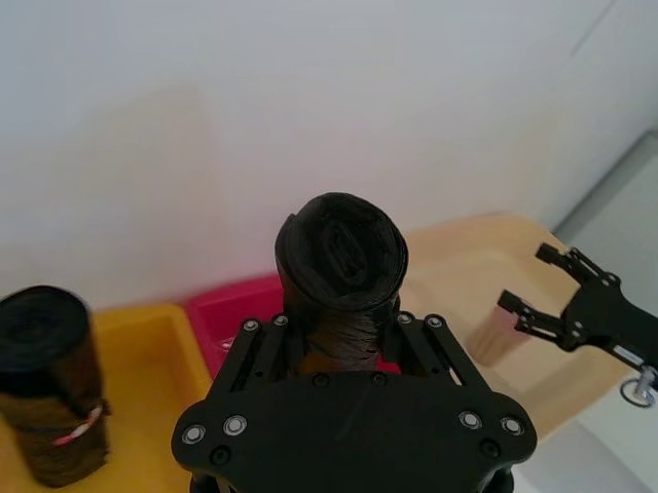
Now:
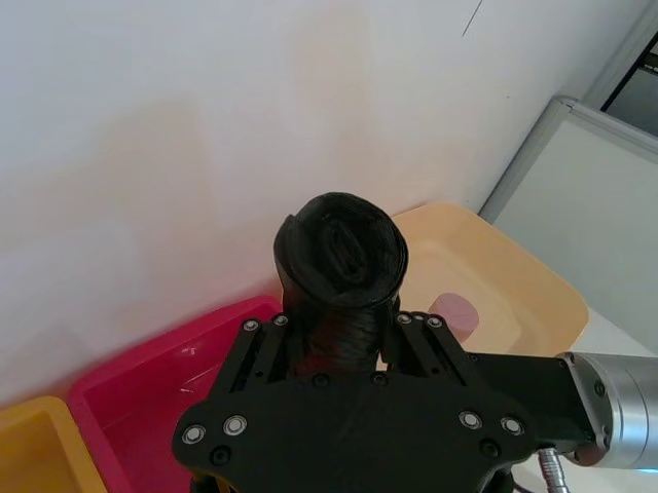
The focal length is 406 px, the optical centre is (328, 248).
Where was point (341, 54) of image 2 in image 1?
[462, 56]
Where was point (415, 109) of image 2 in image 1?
[512, 117]
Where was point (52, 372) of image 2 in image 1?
[176, 287]
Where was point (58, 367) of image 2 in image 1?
[181, 283]
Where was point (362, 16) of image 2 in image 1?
[487, 25]
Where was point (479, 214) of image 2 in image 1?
[549, 236]
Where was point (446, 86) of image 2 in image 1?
[545, 100]
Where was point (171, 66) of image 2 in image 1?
[333, 46]
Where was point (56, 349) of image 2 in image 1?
[185, 267]
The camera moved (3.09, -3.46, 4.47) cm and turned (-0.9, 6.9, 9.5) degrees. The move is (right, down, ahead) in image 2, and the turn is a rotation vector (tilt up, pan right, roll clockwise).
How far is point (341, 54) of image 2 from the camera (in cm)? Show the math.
Same point in image 1: (462, 56)
Lens distortion: small
Corrected for the turn = (462, 56) rotated by (0.9, -6.9, -9.5) degrees = (378, 38)
Disparity in x = 378 − 341 = 37 px
Pixels from centre = 378 − 328 = 50 px
Depth = (focal length × move right − pixels from centre × move ahead) / disparity = (406 × 3.09 − 50 × 4.47) / 37 = (1254.54 − 223.5) / 37 = 1031.04 / 37 = 27.9 cm
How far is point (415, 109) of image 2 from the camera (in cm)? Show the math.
Same point in image 1: (512, 117)
Lens distortion: small
Corrected for the turn = (512, 117) rotated by (0.9, -6.9, -9.5) degrees = (434, 92)
Disparity in x = 434 − 415 = 19 px
Pixels from centre = 434 − 328 = 106 px
Depth = (focal length × move right − pixels from centre × move ahead) / disparity = (406 × 3.09 − 106 × 4.47) / 19 = (1254.54 − 473.82) / 19 = 780.72 / 19 = 41.1 cm
